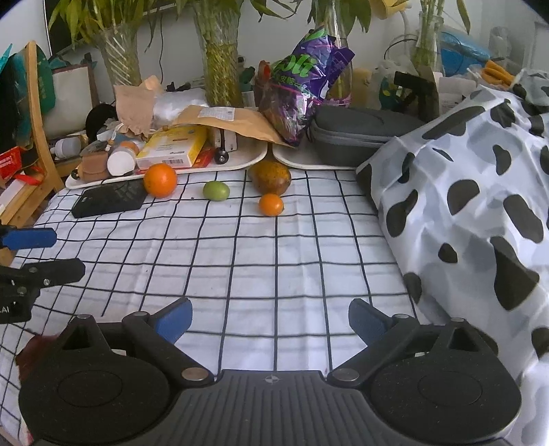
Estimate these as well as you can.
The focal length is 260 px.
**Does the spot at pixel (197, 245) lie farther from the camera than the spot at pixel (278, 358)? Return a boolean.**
True

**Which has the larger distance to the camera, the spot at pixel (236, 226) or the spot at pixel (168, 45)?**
The spot at pixel (168, 45)

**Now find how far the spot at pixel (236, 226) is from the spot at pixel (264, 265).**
2.8 inches

